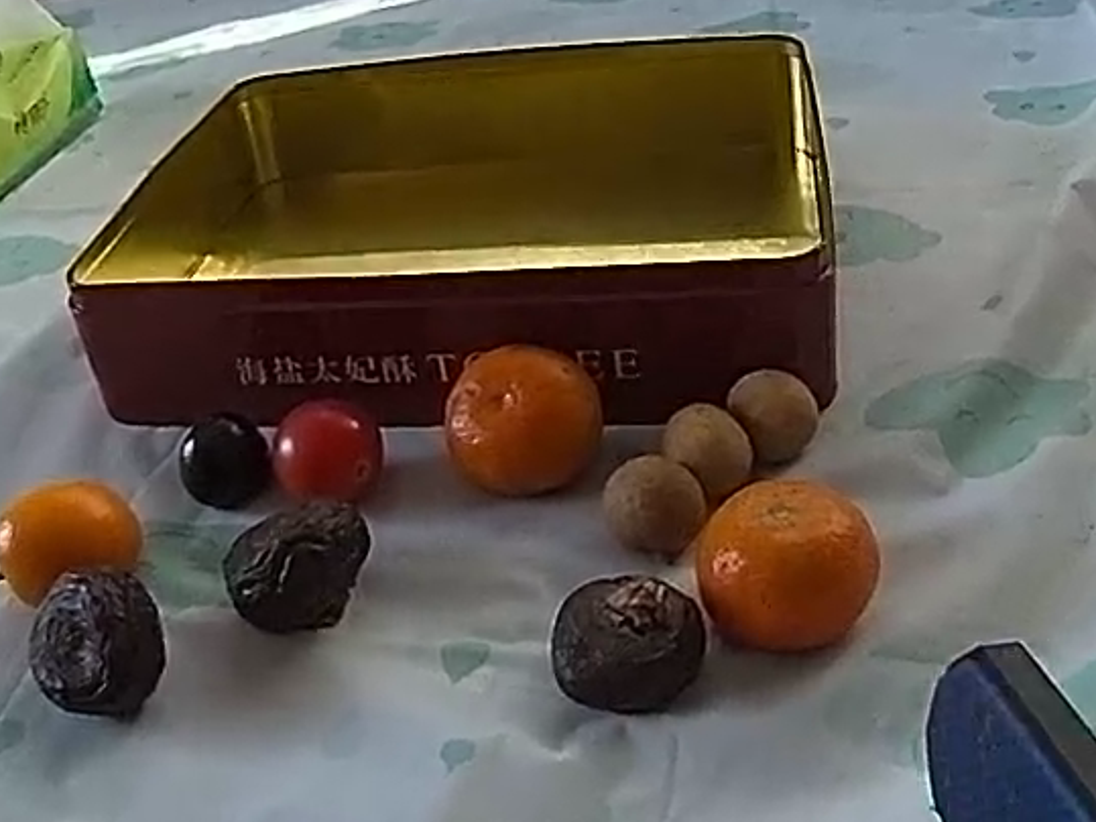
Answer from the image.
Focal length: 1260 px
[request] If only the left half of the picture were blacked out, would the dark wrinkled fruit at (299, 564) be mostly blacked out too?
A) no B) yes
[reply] B
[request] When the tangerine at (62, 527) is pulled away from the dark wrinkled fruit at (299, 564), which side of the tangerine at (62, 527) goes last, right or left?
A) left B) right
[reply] B
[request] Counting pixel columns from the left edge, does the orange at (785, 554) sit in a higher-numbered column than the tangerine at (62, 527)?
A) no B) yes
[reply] B
